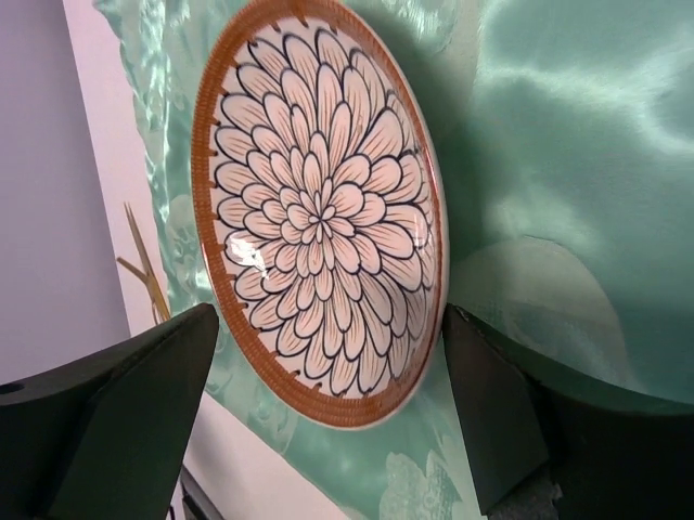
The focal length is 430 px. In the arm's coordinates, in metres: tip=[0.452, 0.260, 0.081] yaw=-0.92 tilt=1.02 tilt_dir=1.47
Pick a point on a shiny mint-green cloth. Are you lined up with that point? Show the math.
Shiny mint-green cloth: pixel (557, 102)
Where the gripper would land if lowered vertically: (421, 286)
Error right in the picture ≈ 0.045 m
Error up in the picture ≈ 0.071 m
Picture right, in the arm's axes = (cos(yaw), sin(yaw)) = (cos(-0.92), sin(-0.92)) = (0.606, -0.796)
Picture up, in the arm's axes = (-sin(yaw), cos(yaw)) = (0.796, 0.606)
Move = error right × picture right + error up × picture up = 0.045 × (0.606, -0.796) + 0.071 × (0.796, 0.606) = (0.084, 0.007) m
Target = tip + move = (0.452, 0.260) + (0.084, 0.007) = (0.536, 0.267) m
Distance to move = √(0.084² + 0.007²) = 0.084 m
Lined up (within 0.02 m)? 0.084 ≥ 0.02, so no
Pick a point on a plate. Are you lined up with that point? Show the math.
Plate: pixel (319, 195)
Where the gripper would land if lowered vertically: (421, 286)
Error right in the picture ≈ -0.073 m
Error up in the picture ≈ 0.032 m
Picture right, in the arm's axes = (cos(yaw), sin(yaw)) = (cos(-0.92), sin(-0.92)) = (0.606, -0.796)
Picture up, in the arm's axes = (-sin(yaw), cos(yaw)) = (0.796, 0.606)
Move = error right × picture right + error up × picture up = -0.073 × (0.606, -0.796) + 0.032 × (0.796, 0.606) = (-0.019, 0.077) m
Target = tip + move = (0.452, 0.260) + (-0.019, 0.077) = (0.433, 0.337) m
Distance to move = √((-0.019)² + 0.077²) = 0.079 m
Lined up (within 0.02 m)? 0.079 ≥ 0.02, so no
